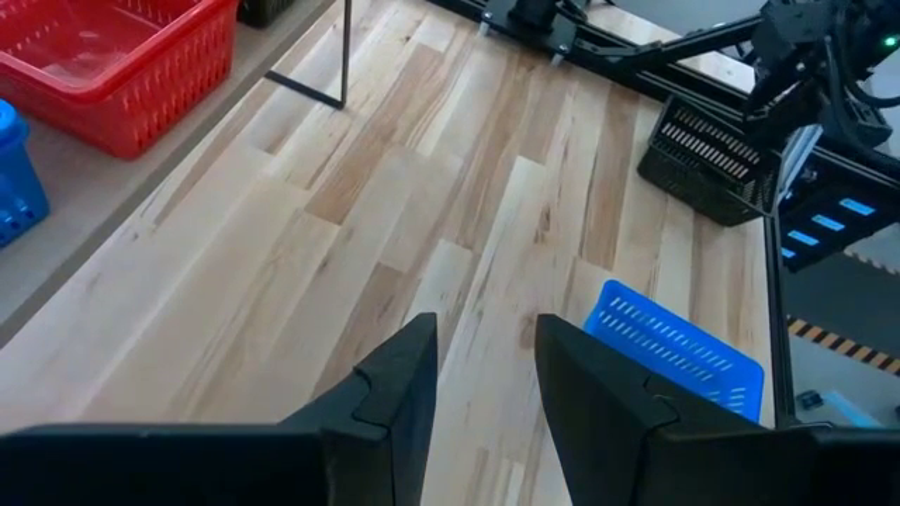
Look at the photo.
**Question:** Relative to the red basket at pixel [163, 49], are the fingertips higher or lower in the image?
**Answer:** lower

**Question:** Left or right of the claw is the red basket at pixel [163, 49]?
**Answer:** left

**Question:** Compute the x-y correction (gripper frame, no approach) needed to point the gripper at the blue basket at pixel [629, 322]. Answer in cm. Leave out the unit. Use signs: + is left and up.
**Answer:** (-14.8, -14.0)

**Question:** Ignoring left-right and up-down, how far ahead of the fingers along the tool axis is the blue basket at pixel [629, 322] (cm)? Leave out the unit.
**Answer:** 27.0

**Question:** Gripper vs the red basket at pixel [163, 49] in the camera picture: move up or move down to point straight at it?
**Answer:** up

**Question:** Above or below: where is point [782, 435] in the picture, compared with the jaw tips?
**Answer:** below

